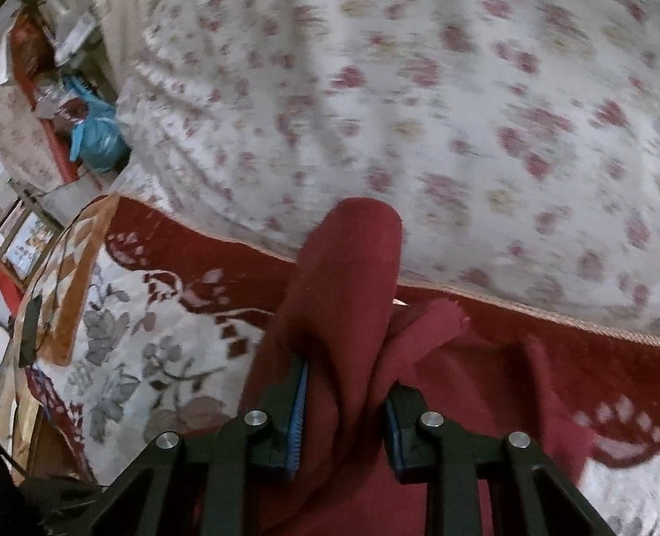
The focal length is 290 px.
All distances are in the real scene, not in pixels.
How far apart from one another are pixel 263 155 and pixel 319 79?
128mm

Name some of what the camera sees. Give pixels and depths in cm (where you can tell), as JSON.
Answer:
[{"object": "floral white quilt", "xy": [487, 100], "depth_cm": 19.7}, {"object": "blue bag", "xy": [96, 133]}, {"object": "garment", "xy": [344, 301]}]

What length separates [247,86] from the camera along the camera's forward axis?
338mm

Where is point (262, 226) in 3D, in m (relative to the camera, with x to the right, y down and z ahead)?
(-0.095, -0.059, 0.406)

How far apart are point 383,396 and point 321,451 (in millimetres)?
28

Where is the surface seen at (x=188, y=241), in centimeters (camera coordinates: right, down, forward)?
(-26.3, -5.1, 50.1)

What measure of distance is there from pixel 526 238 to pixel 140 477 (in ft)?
0.953

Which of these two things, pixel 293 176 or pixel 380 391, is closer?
pixel 380 391

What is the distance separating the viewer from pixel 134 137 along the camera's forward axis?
0.576 meters

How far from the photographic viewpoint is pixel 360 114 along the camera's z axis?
262 mm

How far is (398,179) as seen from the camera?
26.7 cm

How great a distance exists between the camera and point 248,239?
17.63 inches

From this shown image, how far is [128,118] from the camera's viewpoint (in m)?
0.552

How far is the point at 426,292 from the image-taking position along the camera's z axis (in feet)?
0.974

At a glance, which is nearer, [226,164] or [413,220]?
[413,220]

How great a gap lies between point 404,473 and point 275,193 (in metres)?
0.349

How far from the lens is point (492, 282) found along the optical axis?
25.6 centimetres

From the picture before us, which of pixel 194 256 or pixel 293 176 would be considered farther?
pixel 194 256
